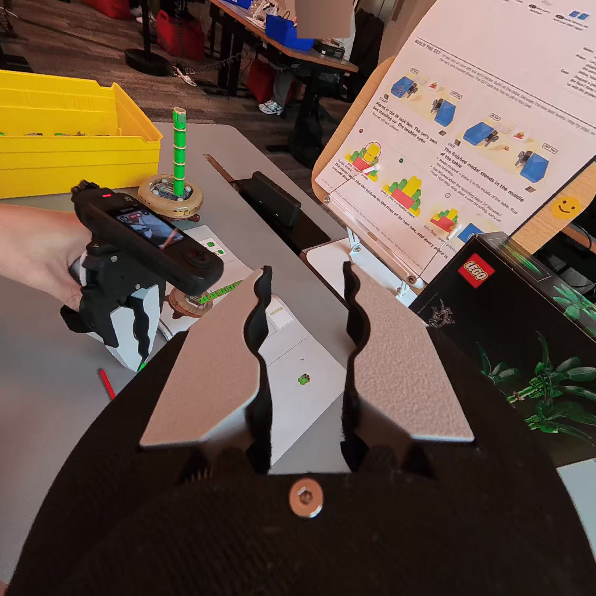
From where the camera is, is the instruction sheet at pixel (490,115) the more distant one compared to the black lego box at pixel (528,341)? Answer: Yes.
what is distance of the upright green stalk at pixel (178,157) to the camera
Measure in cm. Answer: About 45.7 centimetres from the camera.
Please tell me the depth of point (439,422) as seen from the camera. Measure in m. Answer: I'd estimate 0.065 metres.
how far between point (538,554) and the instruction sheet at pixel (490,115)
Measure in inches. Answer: 17.5 inches or so.
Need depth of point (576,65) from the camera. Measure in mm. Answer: Its depth is about 299 millimetres.
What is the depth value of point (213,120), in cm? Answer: Approximately 251.9 centimetres.
